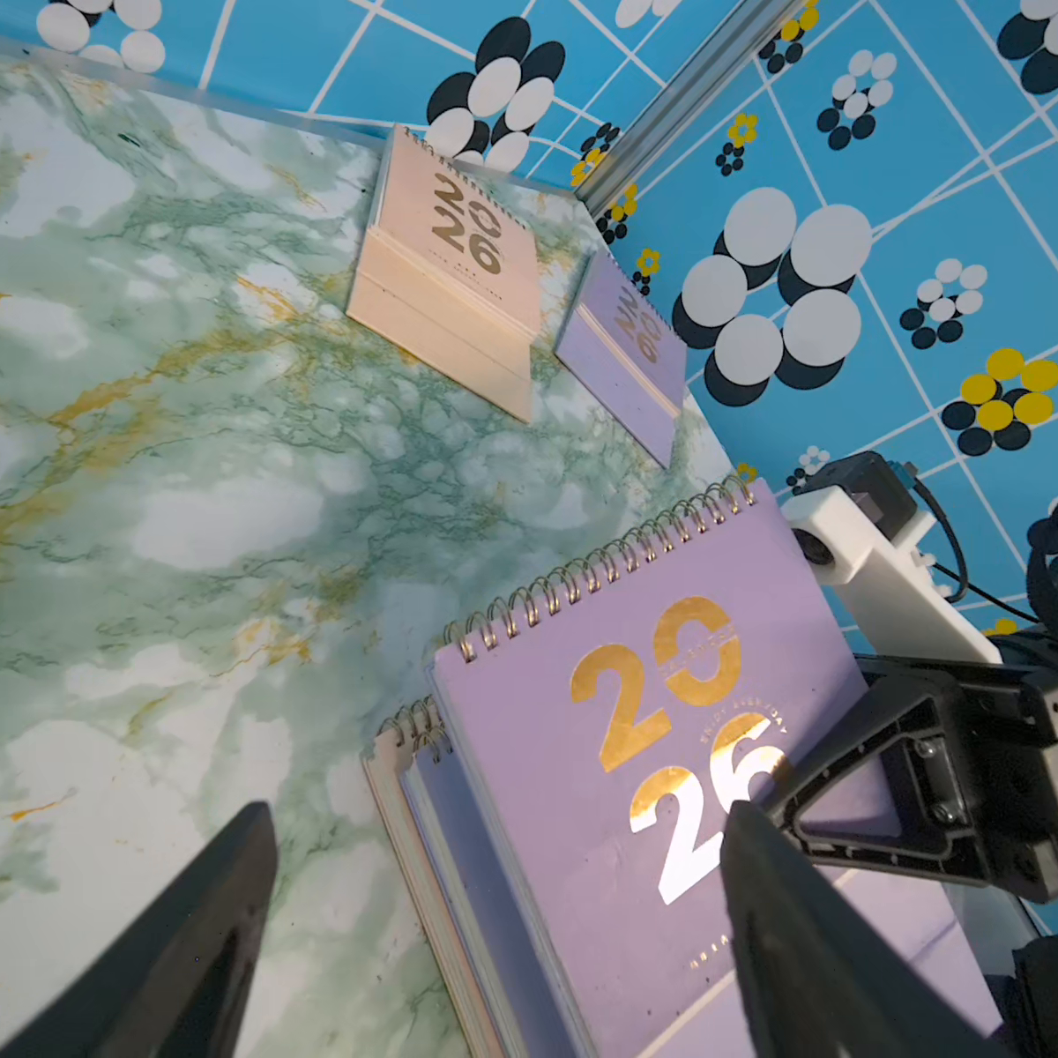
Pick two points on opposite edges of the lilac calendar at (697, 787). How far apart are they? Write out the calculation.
Real size: about 12.2 cm
Opposite edges: (505, 866), (817, 738)
Size in pixels = sqrt((817 - 505)^2 + (866 - 738)^2) = 337 px
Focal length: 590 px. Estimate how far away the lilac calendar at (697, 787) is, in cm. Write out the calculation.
Depth = focal length * real size / size in pixels = 590 * 12.2 / 337 = 21.4 cm
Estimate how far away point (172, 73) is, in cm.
38.0
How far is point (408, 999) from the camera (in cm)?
23.0
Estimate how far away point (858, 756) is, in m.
0.21
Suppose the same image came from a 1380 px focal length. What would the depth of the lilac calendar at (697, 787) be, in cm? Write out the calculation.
Depth = focal length * real size / size in pixels = 1380 * 12.2 / 337 = 50.0 cm
